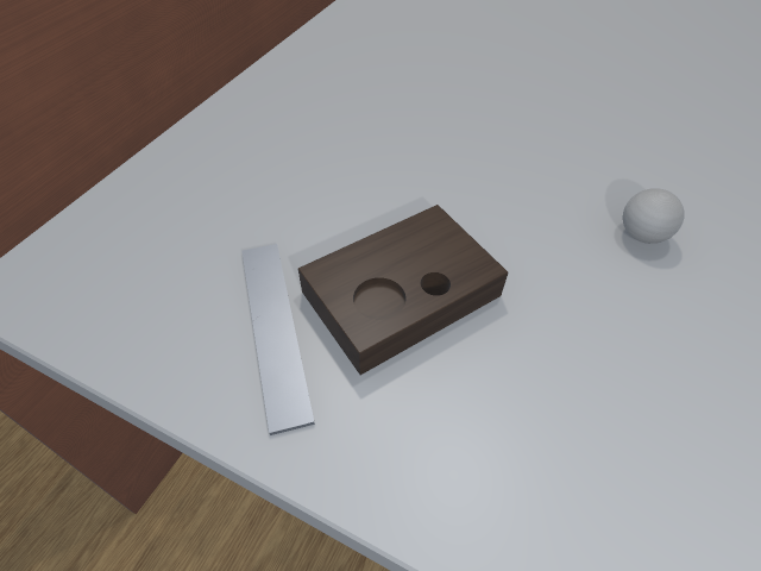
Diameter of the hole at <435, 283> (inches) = 0.8
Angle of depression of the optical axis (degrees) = 51
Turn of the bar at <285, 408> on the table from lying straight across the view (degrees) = 74
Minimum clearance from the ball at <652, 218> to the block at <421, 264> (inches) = 4.7
